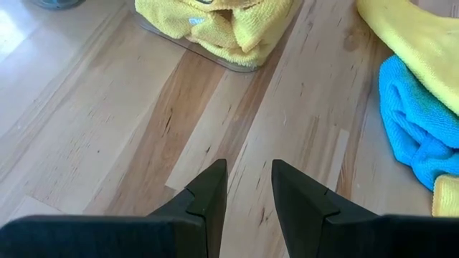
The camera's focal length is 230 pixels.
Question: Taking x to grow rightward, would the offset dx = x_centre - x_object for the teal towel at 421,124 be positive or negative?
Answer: negative

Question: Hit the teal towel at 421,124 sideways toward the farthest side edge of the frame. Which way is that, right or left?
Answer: left

